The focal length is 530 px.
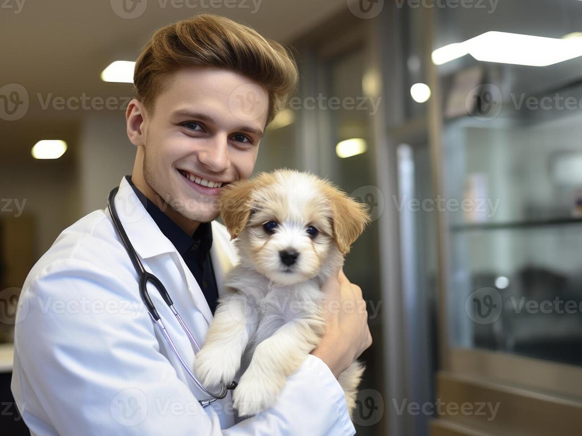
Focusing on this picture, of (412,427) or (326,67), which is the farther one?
(326,67)

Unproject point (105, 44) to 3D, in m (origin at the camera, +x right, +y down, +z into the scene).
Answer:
(-1.72, -1.62, 4.85)

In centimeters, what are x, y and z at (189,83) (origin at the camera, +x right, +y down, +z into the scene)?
(-29, -38, 150)

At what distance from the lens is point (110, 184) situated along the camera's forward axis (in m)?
6.07

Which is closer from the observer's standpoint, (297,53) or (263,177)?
(263,177)

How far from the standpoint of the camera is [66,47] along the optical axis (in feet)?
15.7

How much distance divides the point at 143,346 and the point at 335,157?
408 cm

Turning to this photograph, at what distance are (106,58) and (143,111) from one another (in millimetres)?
3907

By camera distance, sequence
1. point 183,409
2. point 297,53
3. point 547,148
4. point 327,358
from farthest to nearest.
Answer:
point 297,53
point 547,148
point 327,358
point 183,409

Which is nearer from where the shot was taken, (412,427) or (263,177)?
(263,177)

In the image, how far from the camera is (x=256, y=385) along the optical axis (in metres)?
1.29

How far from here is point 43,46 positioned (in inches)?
186

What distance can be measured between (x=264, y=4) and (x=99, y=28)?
1.45 meters

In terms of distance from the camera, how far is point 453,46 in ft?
11.1

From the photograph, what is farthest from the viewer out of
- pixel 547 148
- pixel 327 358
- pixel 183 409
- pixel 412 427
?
pixel 412 427

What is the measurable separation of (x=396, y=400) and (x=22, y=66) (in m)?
4.63

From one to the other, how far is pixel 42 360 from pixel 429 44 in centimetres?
306

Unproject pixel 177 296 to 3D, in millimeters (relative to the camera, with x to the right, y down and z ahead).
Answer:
(-316, 216, 1450)

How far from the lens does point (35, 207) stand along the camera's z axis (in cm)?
593

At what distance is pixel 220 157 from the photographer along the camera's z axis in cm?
150

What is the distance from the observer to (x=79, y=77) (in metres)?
5.43

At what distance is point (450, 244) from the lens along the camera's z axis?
3305 millimetres

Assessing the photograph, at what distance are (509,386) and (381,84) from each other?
251 centimetres
